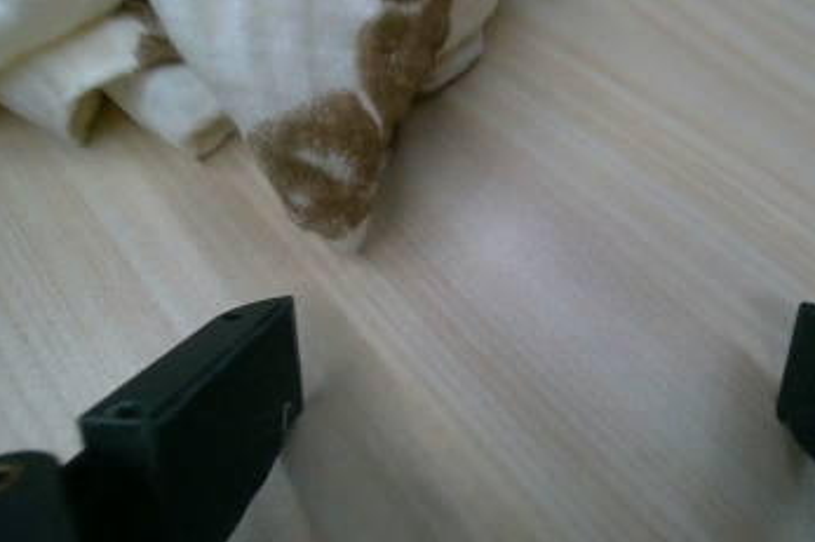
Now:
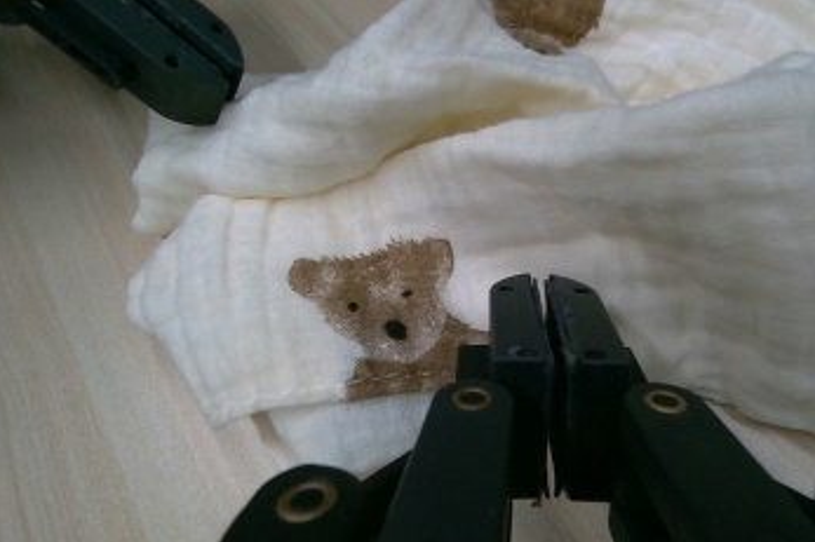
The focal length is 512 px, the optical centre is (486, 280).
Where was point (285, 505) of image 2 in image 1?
on the gripper
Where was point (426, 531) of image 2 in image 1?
on the gripper
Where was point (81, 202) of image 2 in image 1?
out of view
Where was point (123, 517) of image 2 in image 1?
[68, 210]
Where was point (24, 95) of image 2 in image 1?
out of view
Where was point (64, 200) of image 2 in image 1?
out of view
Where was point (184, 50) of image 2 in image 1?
out of view
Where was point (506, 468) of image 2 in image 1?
on the gripper
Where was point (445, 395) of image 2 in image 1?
on the gripper
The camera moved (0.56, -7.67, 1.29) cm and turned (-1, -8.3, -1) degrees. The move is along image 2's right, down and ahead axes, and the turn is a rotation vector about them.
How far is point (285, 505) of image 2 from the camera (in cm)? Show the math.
Same point in image 1: it moves with the camera, so can't triangulate
Depth ≈ 5.4 cm
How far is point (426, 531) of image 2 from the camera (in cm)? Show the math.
Same point in image 1: it moves with the camera, so can't triangulate
Depth ≈ 4.8 cm
